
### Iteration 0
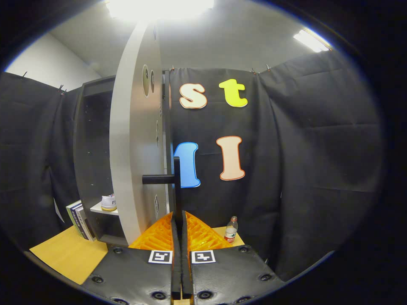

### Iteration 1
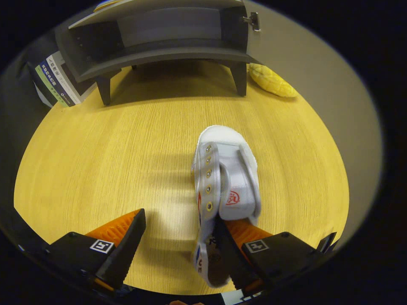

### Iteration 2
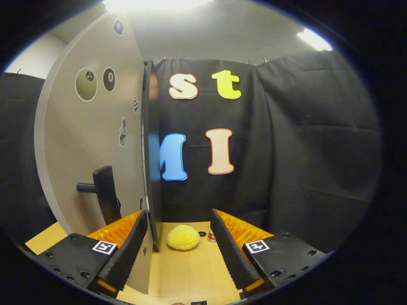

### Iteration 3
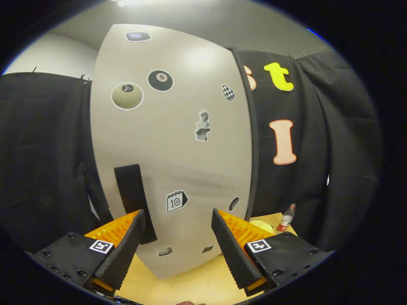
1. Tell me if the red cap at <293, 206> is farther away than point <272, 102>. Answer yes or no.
no
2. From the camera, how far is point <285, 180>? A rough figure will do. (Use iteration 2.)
Point <285, 180> sits about 68 cm away.
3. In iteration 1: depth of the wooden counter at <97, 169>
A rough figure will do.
The depth is 18 cm.
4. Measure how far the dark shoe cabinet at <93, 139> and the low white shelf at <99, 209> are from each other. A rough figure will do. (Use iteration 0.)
Approximately 36 cm.
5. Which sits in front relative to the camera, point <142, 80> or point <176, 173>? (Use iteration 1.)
Pretty sure it's point <176, 173>.
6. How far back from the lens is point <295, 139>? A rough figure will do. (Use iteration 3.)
It's about 74 cm away.
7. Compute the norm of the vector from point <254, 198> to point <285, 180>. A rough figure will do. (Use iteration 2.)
It's about 25 cm.
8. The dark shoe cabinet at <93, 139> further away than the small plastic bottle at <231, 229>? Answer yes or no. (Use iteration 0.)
no
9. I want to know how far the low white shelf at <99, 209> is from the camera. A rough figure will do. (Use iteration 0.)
About 40 cm.
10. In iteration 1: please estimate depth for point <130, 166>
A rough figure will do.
I'd say 19 cm.
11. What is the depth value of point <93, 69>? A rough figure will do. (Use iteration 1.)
Approximately 16 cm.
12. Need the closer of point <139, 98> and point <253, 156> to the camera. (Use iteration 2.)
Point <139, 98> is closer.
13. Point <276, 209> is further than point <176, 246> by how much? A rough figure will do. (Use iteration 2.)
Point <276, 209> sits 17 cm further back.
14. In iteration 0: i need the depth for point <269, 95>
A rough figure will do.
86 cm from the camera.
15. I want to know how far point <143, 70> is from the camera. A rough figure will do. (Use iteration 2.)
Around 35 cm.
